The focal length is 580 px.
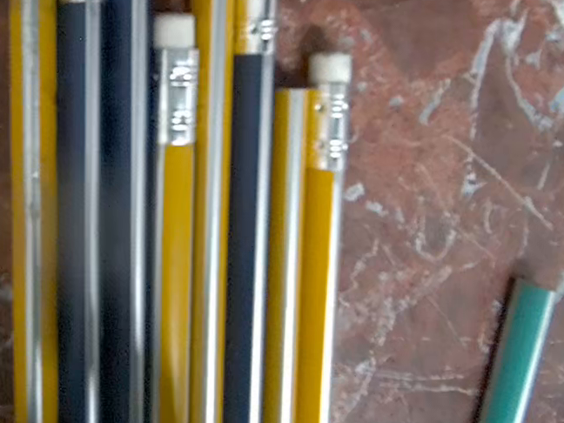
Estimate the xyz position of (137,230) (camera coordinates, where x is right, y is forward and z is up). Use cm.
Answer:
(-2.3, 9.4, -0.3)

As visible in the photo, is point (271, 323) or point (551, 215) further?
point (551, 215)

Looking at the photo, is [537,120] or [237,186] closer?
[237,186]

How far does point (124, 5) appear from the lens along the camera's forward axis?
0.086m

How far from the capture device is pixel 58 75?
85 mm

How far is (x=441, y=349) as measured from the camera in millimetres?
142

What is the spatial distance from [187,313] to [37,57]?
0.048 meters

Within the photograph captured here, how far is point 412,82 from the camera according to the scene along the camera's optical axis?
124 millimetres

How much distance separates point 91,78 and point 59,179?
0.053 ft

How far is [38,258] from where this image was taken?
3.50 inches

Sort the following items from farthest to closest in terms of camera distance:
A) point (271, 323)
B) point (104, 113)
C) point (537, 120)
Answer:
point (537, 120) → point (271, 323) → point (104, 113)

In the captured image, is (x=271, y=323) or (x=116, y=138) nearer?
(x=116, y=138)

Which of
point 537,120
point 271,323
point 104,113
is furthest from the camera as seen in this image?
point 537,120

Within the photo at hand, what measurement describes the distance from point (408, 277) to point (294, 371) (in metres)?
0.031

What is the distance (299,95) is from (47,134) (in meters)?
0.045

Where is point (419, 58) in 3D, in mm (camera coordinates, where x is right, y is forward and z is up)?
(24, 124, 28)

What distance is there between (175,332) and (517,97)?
0.278ft

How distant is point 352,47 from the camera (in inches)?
4.55

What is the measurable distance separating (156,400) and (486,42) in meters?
0.091

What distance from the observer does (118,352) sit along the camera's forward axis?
97 mm

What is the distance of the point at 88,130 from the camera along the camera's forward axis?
0.285 feet

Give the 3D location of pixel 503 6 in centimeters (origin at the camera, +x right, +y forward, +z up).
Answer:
(4.1, 13.2, 3.9)

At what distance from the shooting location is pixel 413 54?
0.123 m
